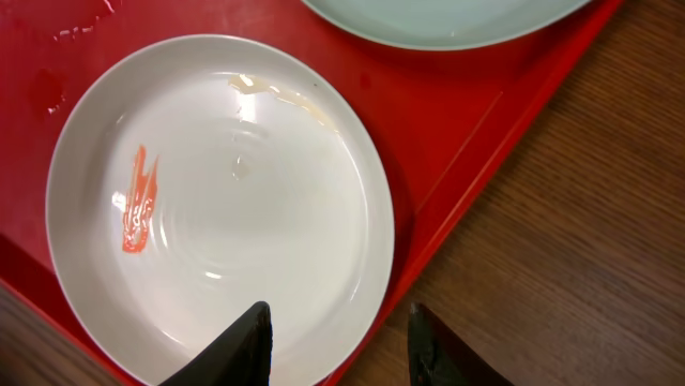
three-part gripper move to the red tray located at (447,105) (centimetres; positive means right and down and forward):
(+5.1, -4.0, +9.6)
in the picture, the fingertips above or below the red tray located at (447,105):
below
